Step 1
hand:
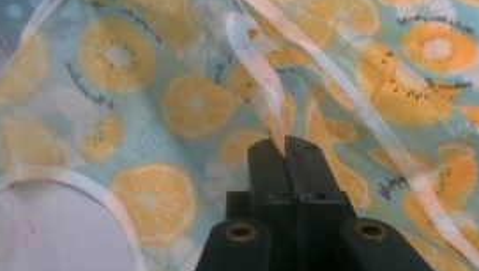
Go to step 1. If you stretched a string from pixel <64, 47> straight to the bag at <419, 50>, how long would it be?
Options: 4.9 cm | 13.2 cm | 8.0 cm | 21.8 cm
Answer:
21.8 cm
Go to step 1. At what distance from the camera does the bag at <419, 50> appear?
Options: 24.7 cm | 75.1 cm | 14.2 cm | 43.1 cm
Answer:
24.7 cm
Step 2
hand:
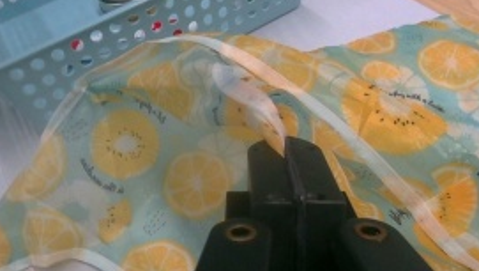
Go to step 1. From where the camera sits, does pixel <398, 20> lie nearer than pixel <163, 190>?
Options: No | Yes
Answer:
No
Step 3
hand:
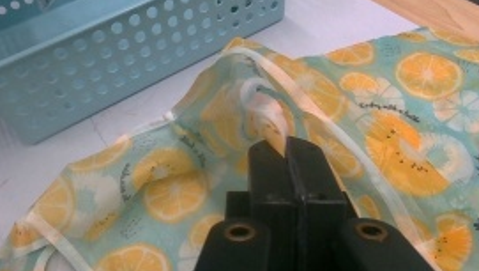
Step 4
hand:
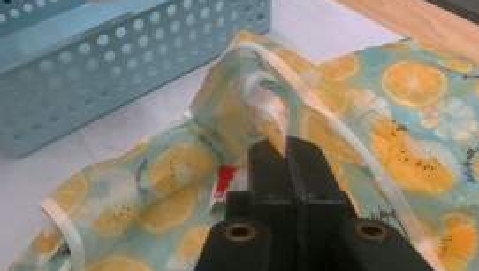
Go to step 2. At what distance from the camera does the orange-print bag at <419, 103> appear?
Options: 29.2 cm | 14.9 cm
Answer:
29.2 cm
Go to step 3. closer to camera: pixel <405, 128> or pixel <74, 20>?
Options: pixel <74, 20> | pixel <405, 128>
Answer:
pixel <405, 128>
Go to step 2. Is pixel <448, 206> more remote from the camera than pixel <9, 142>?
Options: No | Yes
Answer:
No
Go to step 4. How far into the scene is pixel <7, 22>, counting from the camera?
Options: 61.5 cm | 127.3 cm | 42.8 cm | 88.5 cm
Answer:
42.8 cm
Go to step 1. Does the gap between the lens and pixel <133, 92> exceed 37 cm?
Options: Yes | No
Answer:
No
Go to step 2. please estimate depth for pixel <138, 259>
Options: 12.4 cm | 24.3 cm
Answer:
24.3 cm
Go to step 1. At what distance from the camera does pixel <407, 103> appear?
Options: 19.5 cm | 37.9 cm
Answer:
19.5 cm
